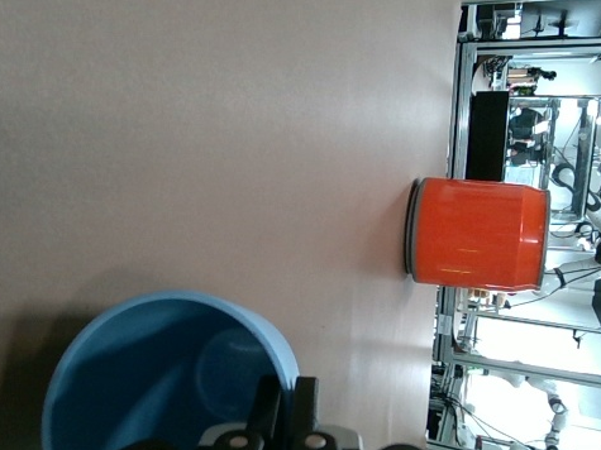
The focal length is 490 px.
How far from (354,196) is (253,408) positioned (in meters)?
0.369

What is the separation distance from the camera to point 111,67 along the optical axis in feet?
0.605

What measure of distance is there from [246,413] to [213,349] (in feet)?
0.112

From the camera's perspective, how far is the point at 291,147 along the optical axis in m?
0.340

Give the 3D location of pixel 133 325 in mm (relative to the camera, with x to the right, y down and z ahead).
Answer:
(-57, 35, 169)

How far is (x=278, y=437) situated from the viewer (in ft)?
0.472

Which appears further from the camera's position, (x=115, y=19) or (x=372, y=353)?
(x=372, y=353)

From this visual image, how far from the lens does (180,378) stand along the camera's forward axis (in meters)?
0.207

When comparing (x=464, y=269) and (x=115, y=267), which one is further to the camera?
(x=464, y=269)

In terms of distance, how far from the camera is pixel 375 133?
1.787 ft

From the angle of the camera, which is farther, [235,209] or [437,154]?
[437,154]

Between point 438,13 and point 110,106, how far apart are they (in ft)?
2.654

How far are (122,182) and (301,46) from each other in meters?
0.196

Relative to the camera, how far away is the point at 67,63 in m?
0.166

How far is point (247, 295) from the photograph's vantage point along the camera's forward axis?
0.297 metres

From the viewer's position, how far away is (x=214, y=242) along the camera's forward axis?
0.258 metres

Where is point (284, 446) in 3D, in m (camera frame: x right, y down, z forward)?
(-0.005, 0.069, 0.150)

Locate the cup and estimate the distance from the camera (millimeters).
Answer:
(138, 379), 183 millimeters
